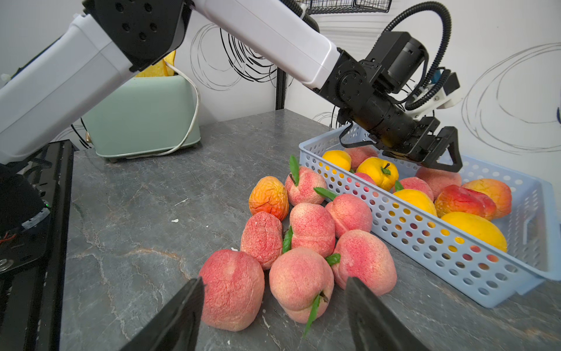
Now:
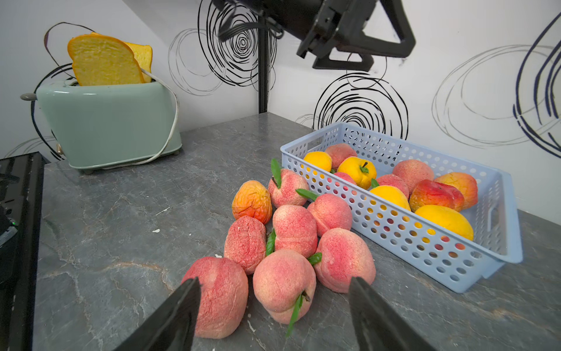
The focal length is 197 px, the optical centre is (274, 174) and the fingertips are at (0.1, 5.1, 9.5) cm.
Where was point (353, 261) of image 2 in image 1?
[374, 265]
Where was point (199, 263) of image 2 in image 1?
[218, 254]
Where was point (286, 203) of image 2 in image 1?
[304, 201]
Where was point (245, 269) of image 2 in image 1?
[262, 264]
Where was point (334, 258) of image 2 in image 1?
[354, 260]
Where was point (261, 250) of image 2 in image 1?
[278, 247]
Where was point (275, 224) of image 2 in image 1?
[293, 221]
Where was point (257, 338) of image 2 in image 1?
[271, 334]
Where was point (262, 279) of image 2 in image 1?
[279, 276]
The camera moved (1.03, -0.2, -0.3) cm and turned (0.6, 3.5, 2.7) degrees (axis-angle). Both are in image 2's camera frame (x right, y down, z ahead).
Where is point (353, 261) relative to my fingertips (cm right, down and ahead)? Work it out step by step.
Same point in image 1: (374, 265)
Lens distortion: small
Corrected for the turn = (374, 265) rotated by (-0.6, -3.5, -2.7) degrees = (364, 260)
Disparity in x = 364 − 353 = 11 px
Pixels from centre = 364 − 274 = 90 px
Depth = (focal length × move right − pixels from centre × move ahead) ÷ disparity = (197 × 1.03 − 90 × (-0.3)) ÷ 11 = (202.91 − (-27)) ÷ 11 = 229.91 ÷ 11 = 20.9 cm
Right of the camera ≈ 8.5 cm
Down from the camera ≈ 8.7 cm
Offset = (right, down, depth) − fingertips = (8.5, 8.7, 20.9) − (0.1, 5.1, 9.5) = (8.4, 3.6, 11.4) cm
If I closed now, would that point be between the fingertips? no
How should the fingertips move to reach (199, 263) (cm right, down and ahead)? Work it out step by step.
Same point in image 1: (218, 254)
Lens distortion: small, but non-square pixels can throw off triangulation
Estimated depth ≈ 21.0 cm
Right of the camera ≈ -8.0 cm
Down from the camera ≈ 8.8 cm
Offset = (right, down, depth) − fingertips = (-8.0, 8.8, 21.0) − (0.1, 5.1, 9.5) = (-8.1, 3.7, 11.5) cm
If I closed now, would that point be between the fingertips? no
